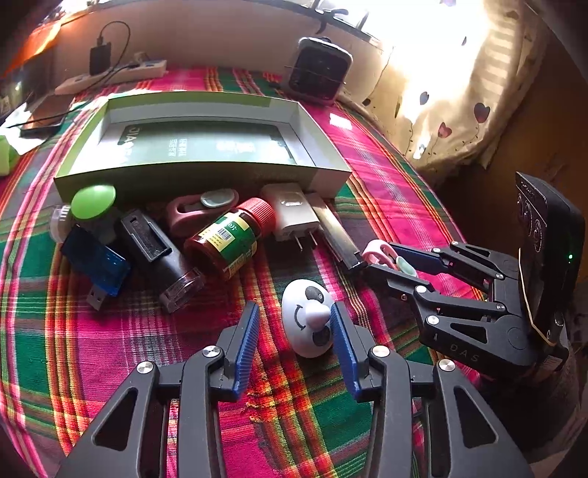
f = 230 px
Input: Give me the width of the red-capped bottle near (x=221, y=248), please.
(a) 2.8 cm
(b) 1.4 cm
Output: a
Input: Give me the range from the camera to the white panda-faced egg toy near (x=307, y=302).
(a) 7.0 cm
(b) 12.0 cm
(c) 20.7 cm
Output: b
Input: From where this photo was taken, how far away is the red-capped bottle near (x=221, y=248)?
(a) 25.4 cm
(b) 16.6 cm
(c) 10.8 cm
Output: c
